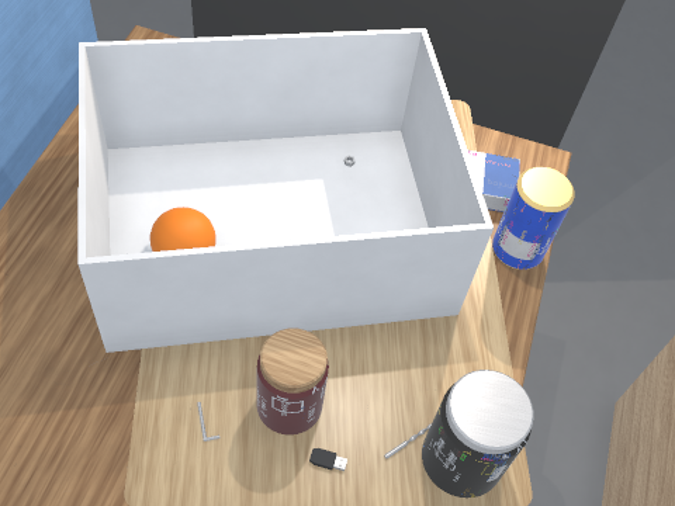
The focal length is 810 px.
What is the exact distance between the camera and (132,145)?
1044mm

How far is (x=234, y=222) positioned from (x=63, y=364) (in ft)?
0.854

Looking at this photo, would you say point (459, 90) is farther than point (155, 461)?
Yes

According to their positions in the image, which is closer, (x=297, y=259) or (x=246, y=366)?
(x=297, y=259)

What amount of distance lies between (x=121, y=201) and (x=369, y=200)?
0.306 metres

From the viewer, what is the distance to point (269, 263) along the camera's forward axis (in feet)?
2.599

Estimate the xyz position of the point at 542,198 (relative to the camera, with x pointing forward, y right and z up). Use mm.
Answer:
(899, 227, 60)

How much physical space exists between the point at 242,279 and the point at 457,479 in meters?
0.289

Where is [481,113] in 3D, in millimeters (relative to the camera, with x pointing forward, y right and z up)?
(1384, 246, 238)

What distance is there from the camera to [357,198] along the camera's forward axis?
1.030 m

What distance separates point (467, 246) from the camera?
0.828 m

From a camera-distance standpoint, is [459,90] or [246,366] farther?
[459,90]

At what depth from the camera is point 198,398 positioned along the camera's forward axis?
858 millimetres

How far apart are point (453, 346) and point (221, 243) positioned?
300 millimetres

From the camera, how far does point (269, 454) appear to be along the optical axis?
0.828 metres

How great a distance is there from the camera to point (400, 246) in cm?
80.7

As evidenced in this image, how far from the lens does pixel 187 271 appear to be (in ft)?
2.561
